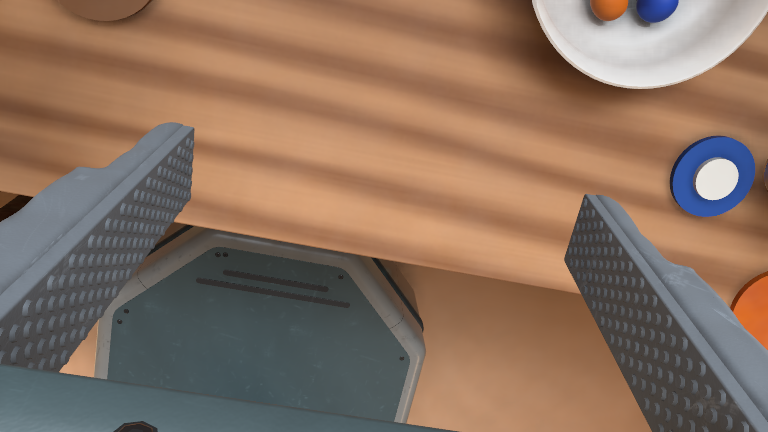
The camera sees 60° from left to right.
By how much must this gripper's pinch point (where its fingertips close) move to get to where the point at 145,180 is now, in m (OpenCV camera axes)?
(-0.058, -0.002, -0.048)

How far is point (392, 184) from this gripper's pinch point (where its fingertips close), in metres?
0.344

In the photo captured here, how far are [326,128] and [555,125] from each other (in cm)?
18.6

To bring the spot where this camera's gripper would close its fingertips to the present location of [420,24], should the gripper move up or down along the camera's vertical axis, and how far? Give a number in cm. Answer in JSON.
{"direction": "up", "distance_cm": 14.0}

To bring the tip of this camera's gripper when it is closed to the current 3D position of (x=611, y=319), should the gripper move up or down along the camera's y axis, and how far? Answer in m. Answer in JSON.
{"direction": "down", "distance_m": 0.033}

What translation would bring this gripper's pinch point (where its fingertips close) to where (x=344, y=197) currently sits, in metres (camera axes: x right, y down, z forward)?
(-0.034, -0.009, 0.345)

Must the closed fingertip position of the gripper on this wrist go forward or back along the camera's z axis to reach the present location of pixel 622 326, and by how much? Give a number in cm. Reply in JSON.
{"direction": "back", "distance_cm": 4.5}

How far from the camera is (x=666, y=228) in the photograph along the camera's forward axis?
57.9 cm

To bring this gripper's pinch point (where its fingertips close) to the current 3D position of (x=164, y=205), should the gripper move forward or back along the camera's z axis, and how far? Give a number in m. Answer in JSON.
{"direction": "back", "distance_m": 0.030}

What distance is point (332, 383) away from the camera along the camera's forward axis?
114.1 centimetres

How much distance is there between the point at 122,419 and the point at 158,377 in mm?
1132

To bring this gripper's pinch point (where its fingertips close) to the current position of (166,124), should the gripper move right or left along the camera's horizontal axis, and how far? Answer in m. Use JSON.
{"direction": "left", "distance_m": 0.065}

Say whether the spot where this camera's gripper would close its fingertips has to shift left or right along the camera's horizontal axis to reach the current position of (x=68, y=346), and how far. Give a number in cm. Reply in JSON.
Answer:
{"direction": "left", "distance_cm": 6.2}

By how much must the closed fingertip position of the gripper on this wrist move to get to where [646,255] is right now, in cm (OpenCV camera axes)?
(6.5, 1.6, -4.1)

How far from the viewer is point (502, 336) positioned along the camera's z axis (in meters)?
1.429

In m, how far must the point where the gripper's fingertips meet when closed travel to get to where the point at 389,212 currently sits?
0.352

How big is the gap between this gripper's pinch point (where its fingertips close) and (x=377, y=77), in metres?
0.327

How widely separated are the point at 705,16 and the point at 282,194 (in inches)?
13.89

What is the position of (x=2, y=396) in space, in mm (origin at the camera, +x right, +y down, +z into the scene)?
(-41, 19, 71)

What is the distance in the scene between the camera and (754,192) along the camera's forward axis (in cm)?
57.1
